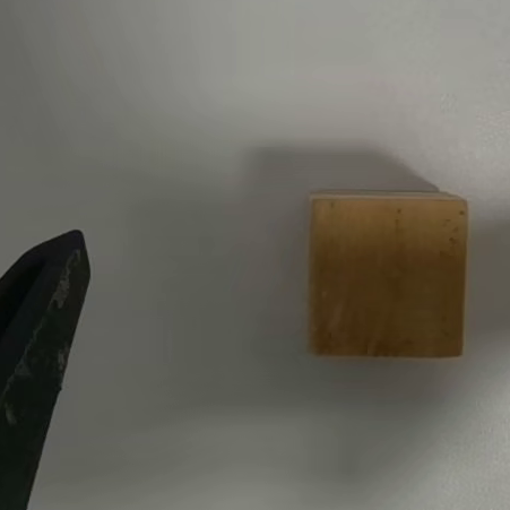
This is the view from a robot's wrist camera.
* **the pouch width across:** not in this picture
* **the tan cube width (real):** 1.0 inches
